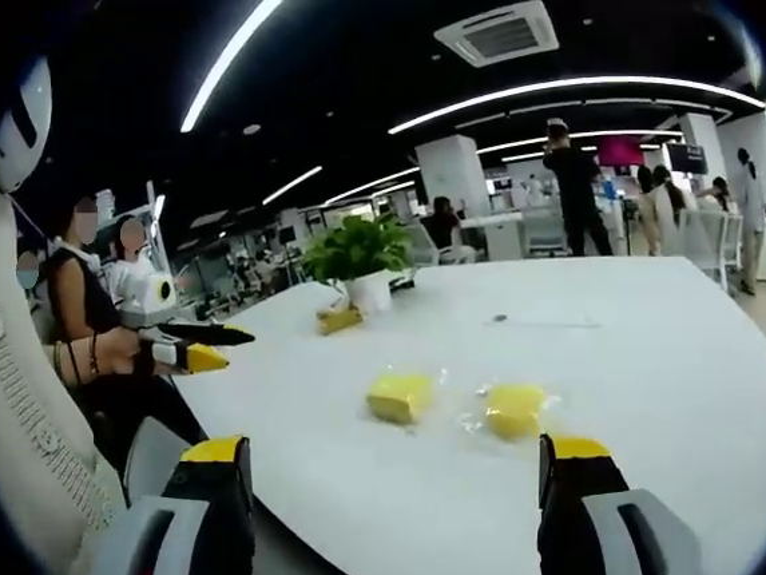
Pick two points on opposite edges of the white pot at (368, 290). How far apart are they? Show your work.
True span ≈ 12.8 cm
Edges: (350, 300), (387, 289)
Apparent span = √((387 − 350)² + (300 − 289)²) = 39 px
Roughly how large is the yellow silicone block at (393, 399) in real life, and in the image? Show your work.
True span ≈ 9.7 cm
Edges: (368, 399), (431, 399)
Apparent span = 431 − 368 = 63 px
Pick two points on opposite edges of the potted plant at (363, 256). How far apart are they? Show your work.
True span ≈ 27.3 cm
Edges: (344, 284), (391, 216)
Apparent span = √((391 − 344)² + (284 − 216)²) = 83 px
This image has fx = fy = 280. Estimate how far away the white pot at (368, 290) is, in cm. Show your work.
Distance from the camera = focal length × true span ÷ apparent span = 280 × 12.8 ÷ 39 = 91.9 cm
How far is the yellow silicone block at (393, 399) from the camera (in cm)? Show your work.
Distance from the camera = focal length × true span ÷ apparent span = 280 × 9.7 ÷ 63 = 43.1 cm
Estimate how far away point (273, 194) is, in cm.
525.4
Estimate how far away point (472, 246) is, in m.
3.613
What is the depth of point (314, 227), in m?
5.641
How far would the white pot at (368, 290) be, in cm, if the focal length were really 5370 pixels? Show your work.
Distance from the camera = focal length × true span ÷ apparent span = 5370 × 12.8 ÷ 39 = 1762.5 cm
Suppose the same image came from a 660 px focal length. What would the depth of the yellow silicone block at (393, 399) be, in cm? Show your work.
Distance from the camera = focal length × true span ÷ apparent span = 660 × 9.7 ÷ 63 = 101.6 cm
